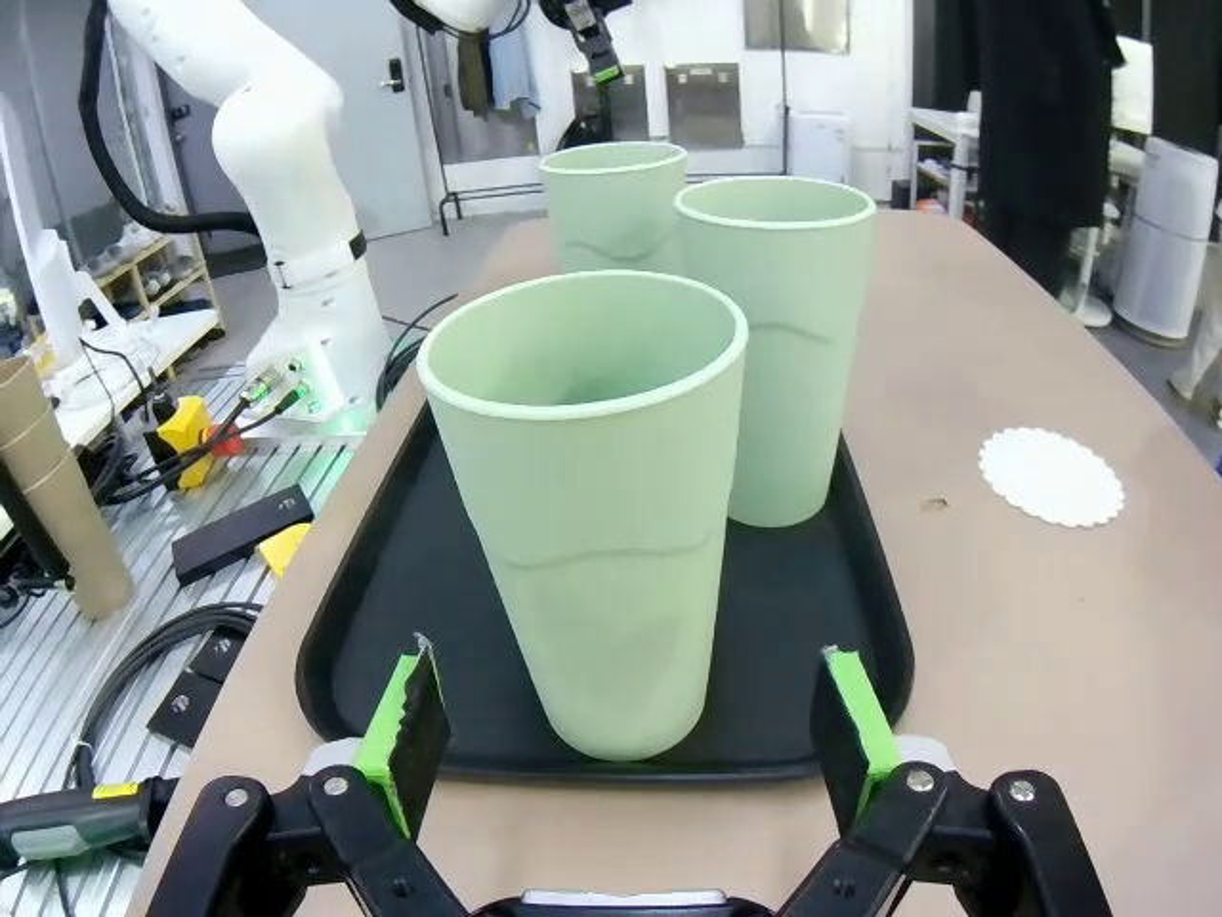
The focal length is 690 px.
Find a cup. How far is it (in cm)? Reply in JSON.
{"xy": [579, 514], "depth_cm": 16.4}
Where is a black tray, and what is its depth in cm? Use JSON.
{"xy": [808, 587], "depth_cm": 30.8}
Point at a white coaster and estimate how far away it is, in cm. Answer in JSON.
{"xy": [1037, 469], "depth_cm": 36.8}
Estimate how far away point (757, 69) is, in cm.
333.7
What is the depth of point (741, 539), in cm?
34.0
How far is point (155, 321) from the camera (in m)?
0.96
